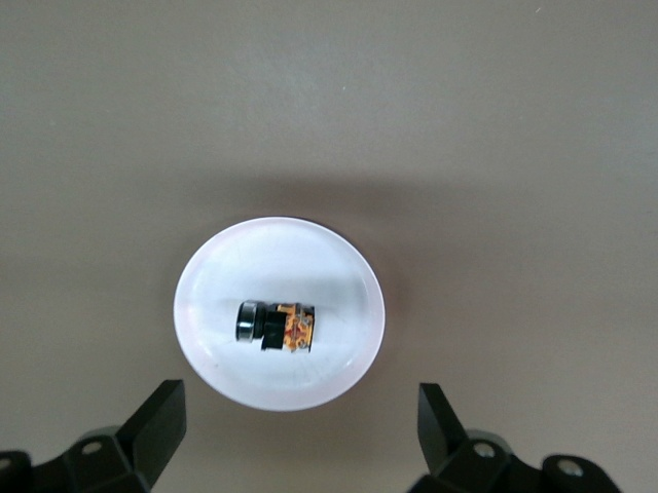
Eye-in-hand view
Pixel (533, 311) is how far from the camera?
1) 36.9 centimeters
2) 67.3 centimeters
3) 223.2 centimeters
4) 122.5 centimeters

1

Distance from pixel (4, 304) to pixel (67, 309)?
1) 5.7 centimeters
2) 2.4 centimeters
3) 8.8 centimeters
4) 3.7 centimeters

1

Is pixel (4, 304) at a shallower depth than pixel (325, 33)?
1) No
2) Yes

1

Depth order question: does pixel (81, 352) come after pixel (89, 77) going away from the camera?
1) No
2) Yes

2

